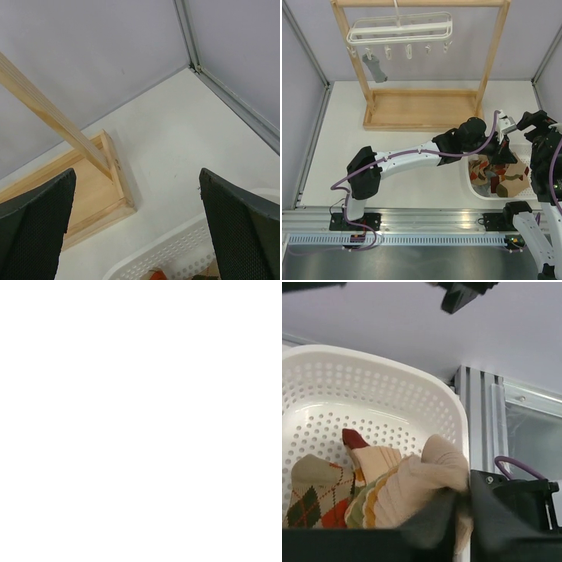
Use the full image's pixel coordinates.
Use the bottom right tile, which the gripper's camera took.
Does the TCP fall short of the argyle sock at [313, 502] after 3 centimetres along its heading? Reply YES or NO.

YES

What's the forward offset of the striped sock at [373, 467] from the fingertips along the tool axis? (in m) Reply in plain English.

Counting only the direction the gripper points, the striped sock at [373, 467] is ahead of the jaw tips by 0.121 metres.

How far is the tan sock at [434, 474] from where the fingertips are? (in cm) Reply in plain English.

The tan sock at [434, 474] sits 1.8 centimetres from the gripper's fingertips.

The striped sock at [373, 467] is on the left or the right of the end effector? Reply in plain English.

Relative to the gripper, the striped sock at [373, 467] is on the left.

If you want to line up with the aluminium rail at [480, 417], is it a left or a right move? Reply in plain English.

To grasp the aluminium rail at [480, 417], the jaws have to slide right.

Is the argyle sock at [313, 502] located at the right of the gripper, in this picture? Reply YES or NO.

NO

